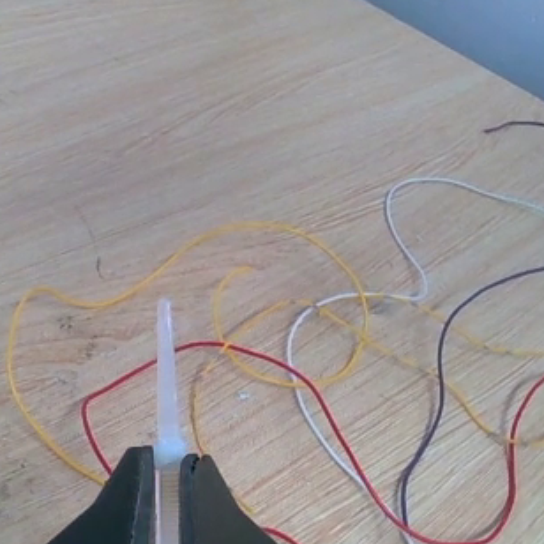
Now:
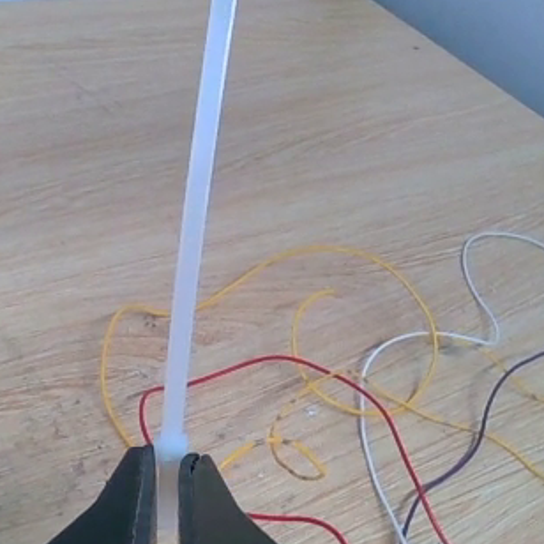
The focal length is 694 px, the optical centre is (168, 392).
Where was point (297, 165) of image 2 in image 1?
[207, 134]
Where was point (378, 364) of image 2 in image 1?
[309, 334]
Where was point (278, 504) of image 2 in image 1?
hidden
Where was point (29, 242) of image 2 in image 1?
out of view
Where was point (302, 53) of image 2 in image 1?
[203, 14]
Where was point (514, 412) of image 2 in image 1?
[451, 366]
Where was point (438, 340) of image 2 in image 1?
[367, 300]
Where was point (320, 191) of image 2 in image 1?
[233, 159]
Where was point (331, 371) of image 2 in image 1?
[256, 351]
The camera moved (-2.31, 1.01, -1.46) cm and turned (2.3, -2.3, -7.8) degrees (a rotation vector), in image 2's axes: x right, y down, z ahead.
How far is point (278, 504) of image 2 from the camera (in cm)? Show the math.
Same point in image 1: hidden, so can't triangulate
Depth by eye ≈ 29.9 cm
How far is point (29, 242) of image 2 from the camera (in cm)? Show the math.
Same point in image 1: out of view, so can't triangulate
Depth by eye ≈ 37.3 cm
